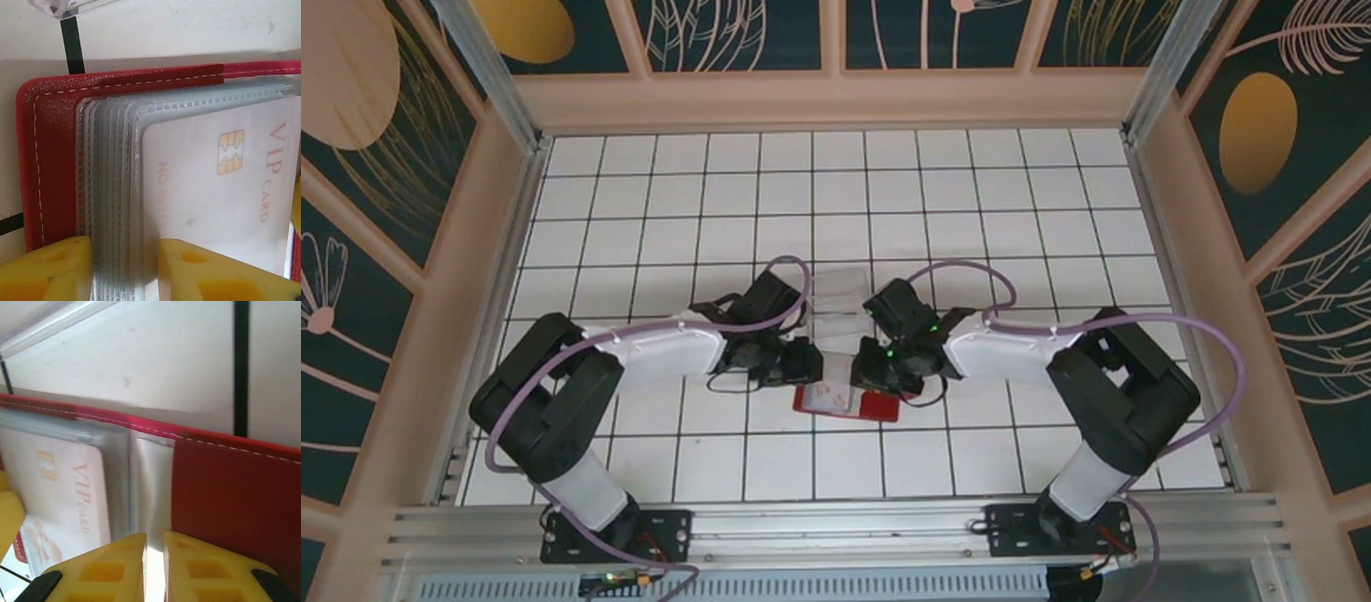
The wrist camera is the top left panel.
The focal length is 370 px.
The side offset from the fingertips to the white VIP credit card at (222, 175) works out to 1 inch to the right.
In my own camera frame, to point at the white VIP credit card at (222, 175) I have to go up.
